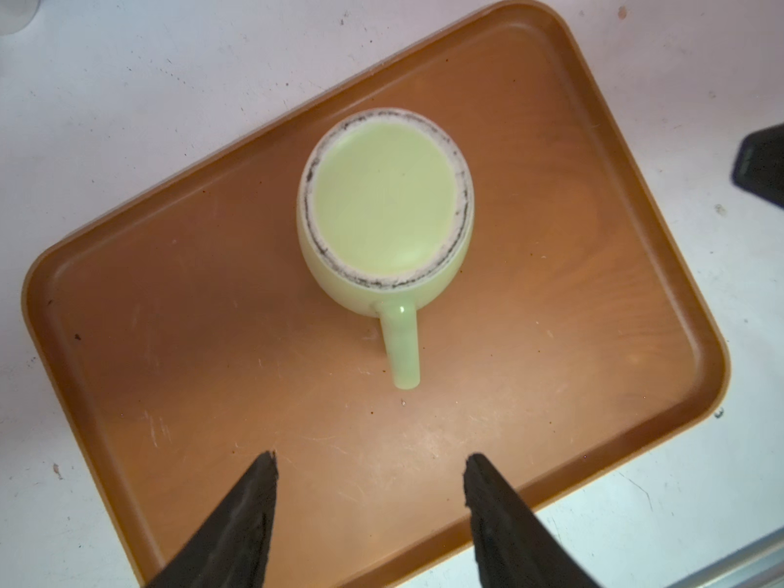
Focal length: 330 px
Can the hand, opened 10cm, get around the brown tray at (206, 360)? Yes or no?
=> No
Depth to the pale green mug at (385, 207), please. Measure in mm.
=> Depth: 111mm.
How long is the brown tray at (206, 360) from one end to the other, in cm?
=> Estimated 38.2cm.
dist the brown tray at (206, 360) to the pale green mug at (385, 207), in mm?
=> About 165mm, straight-line.
